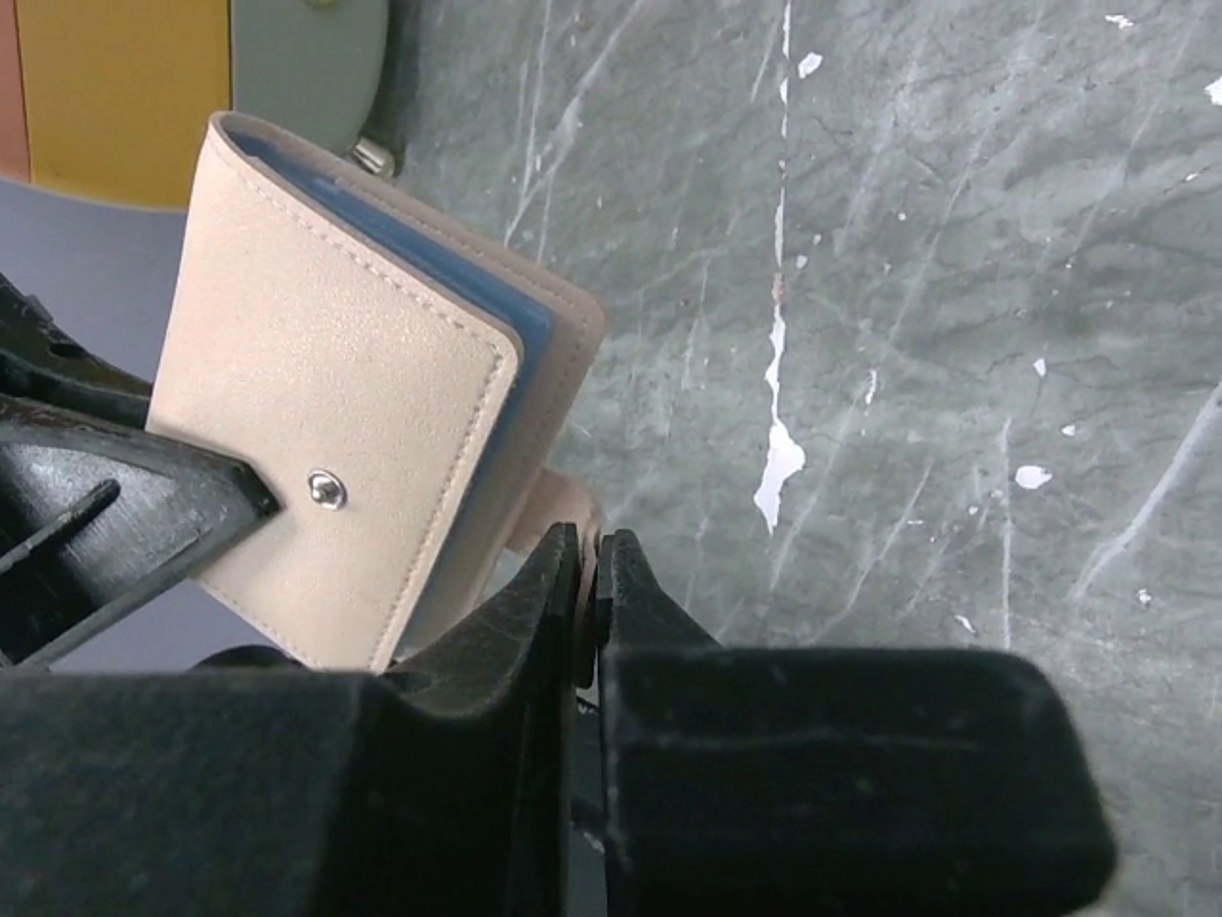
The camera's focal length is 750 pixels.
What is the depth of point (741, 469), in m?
0.269
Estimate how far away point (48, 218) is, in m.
0.526
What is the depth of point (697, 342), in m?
0.279
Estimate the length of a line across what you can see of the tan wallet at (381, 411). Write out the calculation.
True size ≈ 8.2 cm
Opposite edges: (159, 367), (550, 445)
Size in the image = √((550 - 159)² + (445 - 367)²) = 399 px
